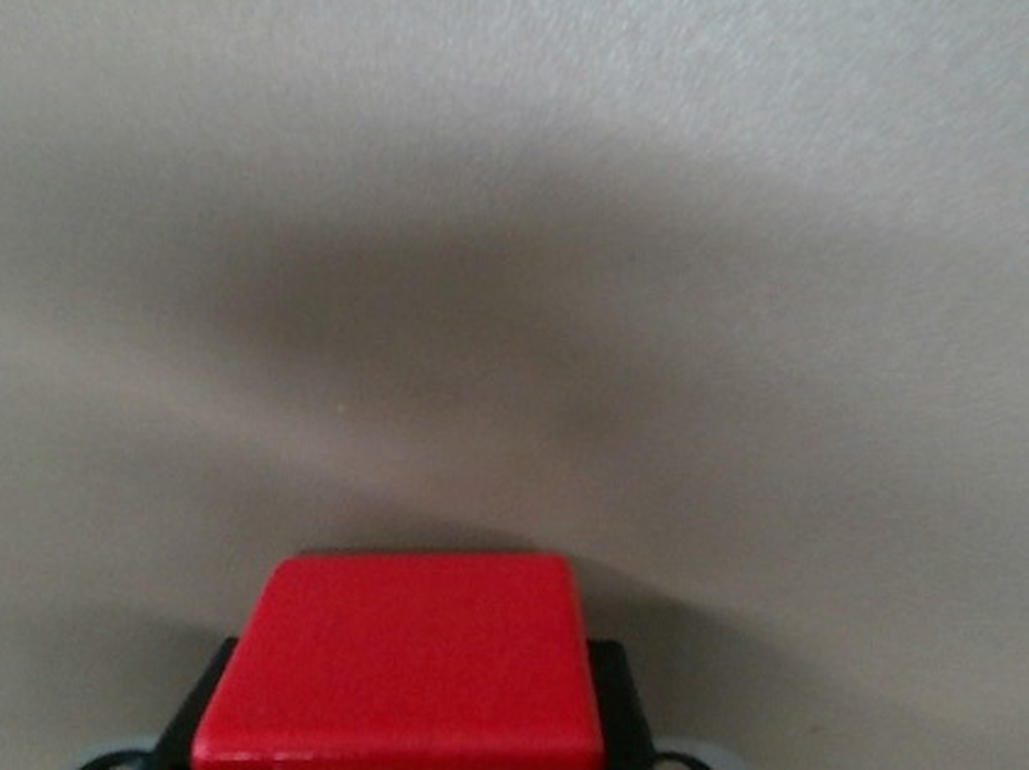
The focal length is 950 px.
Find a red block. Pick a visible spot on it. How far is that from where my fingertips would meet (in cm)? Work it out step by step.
Where the fingertips would meet: at (419, 691), depth ≈ 16.4 cm
Red block: at (399, 744), depth ≈ 11.3 cm
Ahead = object depth - fingertip depth = 11.3 - 16.4 = -5.1 cm
Right of the fingertips ≈ 0.1 cm
Down from the fingertips ≈ -1.3 cm
Straight-line distance = √(ahead² + right² + down²) = √((-5.1)² + 0.1² + (-1.3)²) = 5.3 cm
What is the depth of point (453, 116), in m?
0.136
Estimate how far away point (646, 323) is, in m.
0.142
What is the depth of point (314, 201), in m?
0.140
